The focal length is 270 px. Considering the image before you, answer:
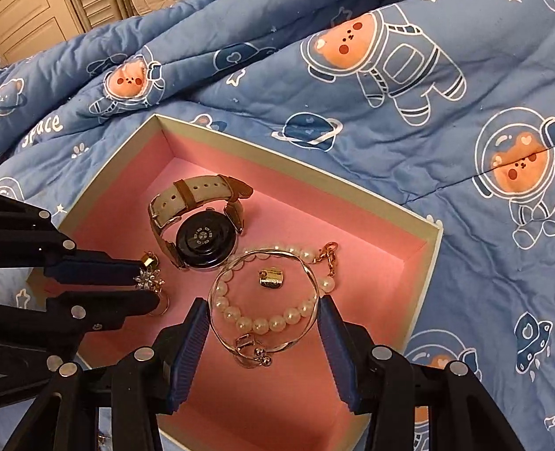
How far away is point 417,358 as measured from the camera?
134 mm

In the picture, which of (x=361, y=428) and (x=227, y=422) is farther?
(x=227, y=422)

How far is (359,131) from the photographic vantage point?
0.615 ft

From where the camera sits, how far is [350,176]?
195mm

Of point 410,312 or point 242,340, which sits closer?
point 410,312

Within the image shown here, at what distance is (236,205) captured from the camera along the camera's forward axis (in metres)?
0.15

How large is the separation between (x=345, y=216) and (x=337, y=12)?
172 millimetres

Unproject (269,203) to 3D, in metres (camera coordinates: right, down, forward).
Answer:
(-0.005, -0.015, 0.182)

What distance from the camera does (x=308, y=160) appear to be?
200 mm

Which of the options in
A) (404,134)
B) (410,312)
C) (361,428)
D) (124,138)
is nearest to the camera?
(361,428)

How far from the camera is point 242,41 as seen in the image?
180mm

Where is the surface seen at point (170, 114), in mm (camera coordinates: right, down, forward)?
(-98, -103, 222)

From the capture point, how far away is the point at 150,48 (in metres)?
0.19

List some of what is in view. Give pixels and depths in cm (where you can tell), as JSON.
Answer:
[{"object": "pearl bracelet", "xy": [265, 324]}, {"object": "gold tag", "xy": [272, 278], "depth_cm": 15.8}, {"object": "thin silver bangle", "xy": [265, 301]}]

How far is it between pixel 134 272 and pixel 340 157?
0.16 metres

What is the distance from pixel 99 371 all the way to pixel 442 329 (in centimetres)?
18.1

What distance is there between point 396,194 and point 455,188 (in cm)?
4.6

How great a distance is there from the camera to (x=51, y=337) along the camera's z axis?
7.1 centimetres
